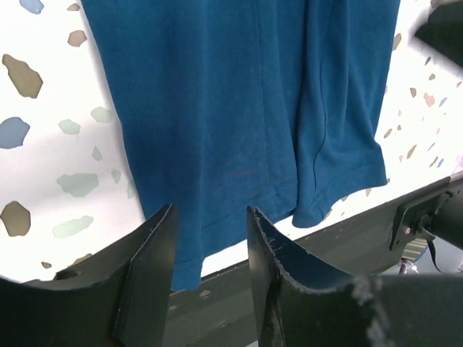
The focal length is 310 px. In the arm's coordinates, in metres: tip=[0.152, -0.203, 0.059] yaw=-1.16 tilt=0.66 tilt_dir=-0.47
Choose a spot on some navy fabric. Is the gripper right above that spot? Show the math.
Navy fabric: at (247, 72)
Going straight down, the gripper lands at: (174, 172)
Gap right in the image: about 0.051 m
Gap up in the image: about 0.054 m
Image right, in the arm's axes = (cos(yaw), sin(yaw)) = (cos(-1.16), sin(-1.16)) = (0.399, -0.917)
Image up, in the arm's axes = (-sin(yaw), cos(yaw)) = (0.917, 0.399)
Move = gap right * image right + gap up * image up = 0.051 * (0.399, -0.917) + 0.054 * (0.917, 0.399) = (0.070, -0.025) m
Target = tip + move = (0.152, -0.203) + (0.070, -0.025) = (0.222, -0.228) m
Length of the move = sqrt(0.070^2 + (-0.025)^2) = 0.074 m
Lined up (within 0.02 m)? 0.074 >= 0.02, so no
